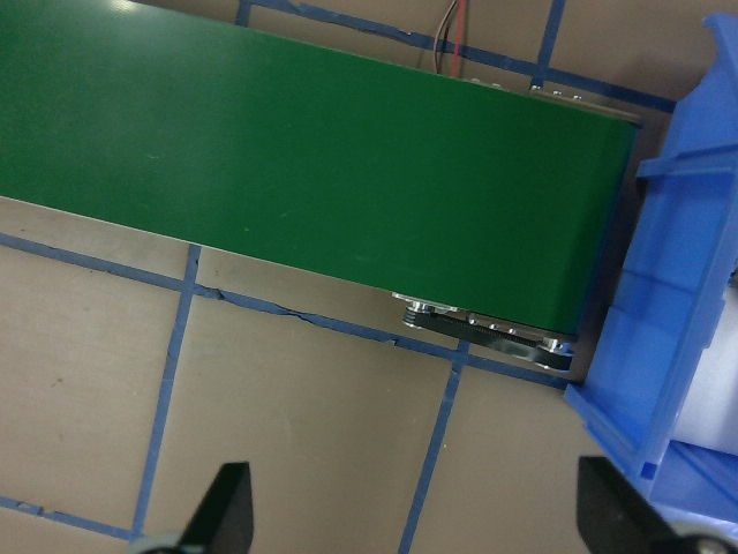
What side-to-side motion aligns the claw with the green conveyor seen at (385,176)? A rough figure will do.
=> Left by 3 mm
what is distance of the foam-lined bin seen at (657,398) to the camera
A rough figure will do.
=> 332 mm
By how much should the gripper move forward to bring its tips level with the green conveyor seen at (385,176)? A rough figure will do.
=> 221 mm
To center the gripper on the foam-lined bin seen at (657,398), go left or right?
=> Right
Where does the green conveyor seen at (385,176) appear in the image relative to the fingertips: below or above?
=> Above
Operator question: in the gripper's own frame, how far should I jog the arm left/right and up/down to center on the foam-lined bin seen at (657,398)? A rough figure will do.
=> Right by 165 mm; down by 37 mm
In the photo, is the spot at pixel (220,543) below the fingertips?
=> Yes
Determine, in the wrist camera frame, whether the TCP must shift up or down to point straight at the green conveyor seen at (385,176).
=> Up
